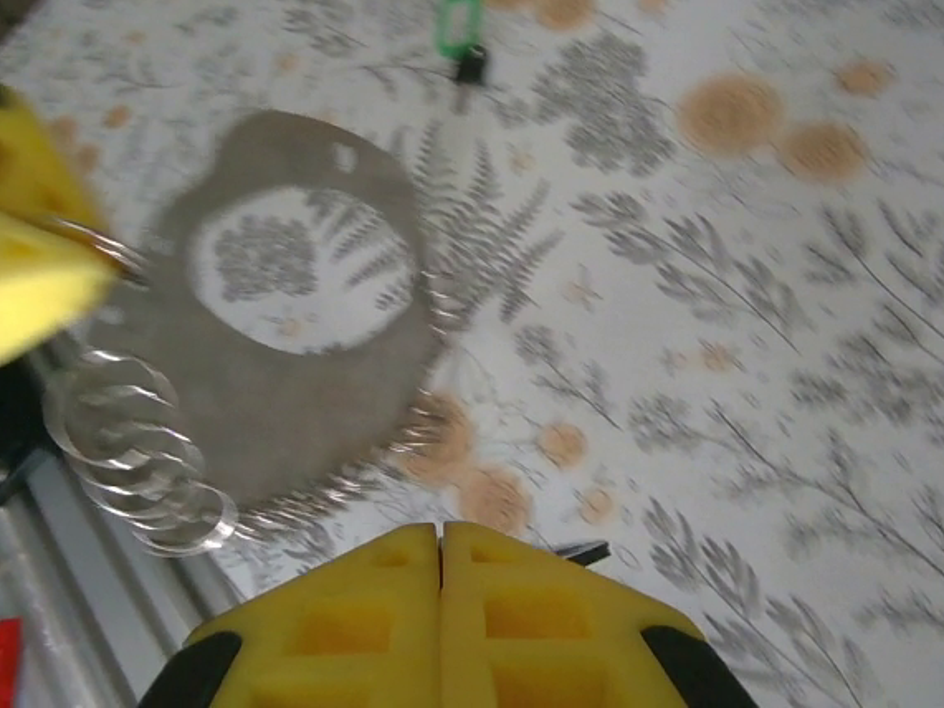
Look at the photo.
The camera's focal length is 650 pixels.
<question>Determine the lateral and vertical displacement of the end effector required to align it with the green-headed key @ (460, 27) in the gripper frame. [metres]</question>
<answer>right: 0.017 metres, up: 0.063 metres</answer>
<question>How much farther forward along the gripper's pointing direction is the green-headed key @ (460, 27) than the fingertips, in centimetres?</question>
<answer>around 31.6 centimetres</answer>
